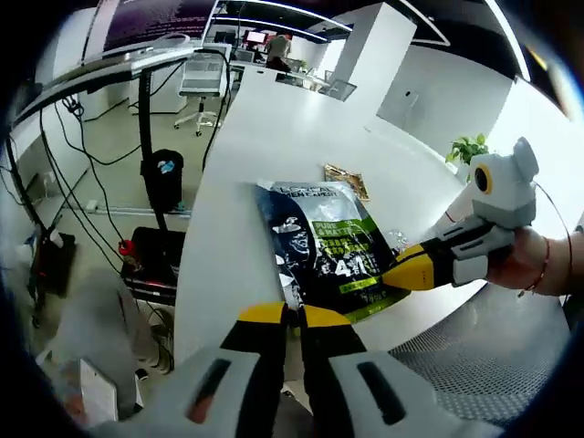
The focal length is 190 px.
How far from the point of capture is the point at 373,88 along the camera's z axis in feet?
7.730

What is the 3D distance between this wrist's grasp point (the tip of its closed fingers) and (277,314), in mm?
32

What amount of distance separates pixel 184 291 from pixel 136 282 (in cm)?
80.4

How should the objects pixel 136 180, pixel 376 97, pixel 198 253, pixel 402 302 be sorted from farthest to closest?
1. pixel 376 97
2. pixel 136 180
3. pixel 402 302
4. pixel 198 253

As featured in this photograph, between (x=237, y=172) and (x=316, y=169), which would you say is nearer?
(x=237, y=172)

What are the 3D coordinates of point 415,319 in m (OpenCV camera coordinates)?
(0.120, 0.101, 0.145)

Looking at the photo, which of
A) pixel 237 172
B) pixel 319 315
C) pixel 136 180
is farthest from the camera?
pixel 136 180

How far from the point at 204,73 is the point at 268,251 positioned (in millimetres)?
1938

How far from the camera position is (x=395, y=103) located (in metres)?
2.840

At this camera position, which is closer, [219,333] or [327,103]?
[219,333]

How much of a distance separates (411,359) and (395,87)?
424.3cm

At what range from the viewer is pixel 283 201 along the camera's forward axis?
0.606 feet

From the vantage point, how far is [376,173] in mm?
332

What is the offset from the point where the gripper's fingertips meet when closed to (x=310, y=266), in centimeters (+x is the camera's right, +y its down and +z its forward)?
(1.5, -1.3, 2.4)

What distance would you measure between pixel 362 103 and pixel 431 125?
3.940 ft

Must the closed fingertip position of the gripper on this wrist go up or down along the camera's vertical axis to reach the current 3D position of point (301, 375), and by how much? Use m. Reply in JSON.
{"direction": "down", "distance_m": 0.051}

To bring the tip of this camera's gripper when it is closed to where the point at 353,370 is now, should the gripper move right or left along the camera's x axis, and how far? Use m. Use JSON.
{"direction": "right", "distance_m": 0.022}

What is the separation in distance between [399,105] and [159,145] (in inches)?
150.07

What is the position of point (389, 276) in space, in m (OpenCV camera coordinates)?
(0.082, 0.050, 0.148)

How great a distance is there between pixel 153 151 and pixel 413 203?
187.2 cm

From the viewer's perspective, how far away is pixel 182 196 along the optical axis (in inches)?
43.11

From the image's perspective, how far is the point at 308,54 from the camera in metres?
3.865

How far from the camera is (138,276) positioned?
1.957ft

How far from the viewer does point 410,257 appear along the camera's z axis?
151mm

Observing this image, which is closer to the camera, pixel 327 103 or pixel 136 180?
pixel 327 103

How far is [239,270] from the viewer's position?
13.5 centimetres

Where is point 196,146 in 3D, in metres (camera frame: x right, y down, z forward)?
(-0.897, -0.660, 1.499)
